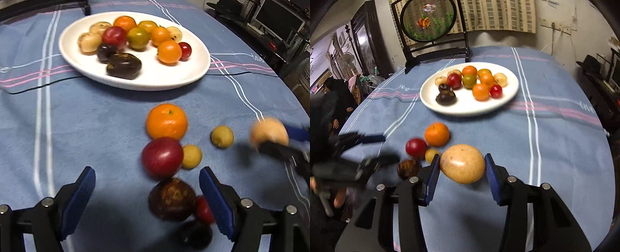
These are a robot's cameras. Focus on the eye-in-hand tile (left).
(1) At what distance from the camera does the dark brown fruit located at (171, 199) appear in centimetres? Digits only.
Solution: 13.5
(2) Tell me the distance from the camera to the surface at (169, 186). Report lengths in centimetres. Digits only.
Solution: 14.3
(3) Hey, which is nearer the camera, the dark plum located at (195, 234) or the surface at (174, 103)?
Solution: dark plum located at (195, 234)
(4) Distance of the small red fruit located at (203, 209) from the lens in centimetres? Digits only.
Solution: 13.2
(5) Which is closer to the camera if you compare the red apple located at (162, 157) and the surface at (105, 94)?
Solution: red apple located at (162, 157)
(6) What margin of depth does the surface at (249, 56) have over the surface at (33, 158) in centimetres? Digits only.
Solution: 23.6
